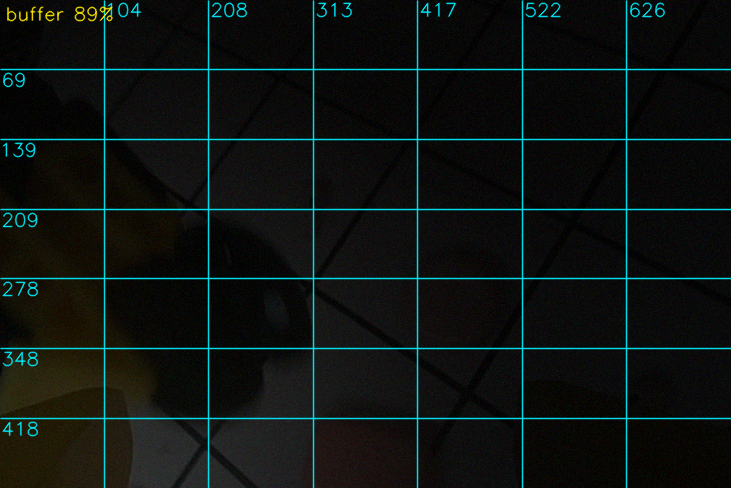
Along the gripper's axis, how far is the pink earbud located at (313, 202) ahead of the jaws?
26.4cm.

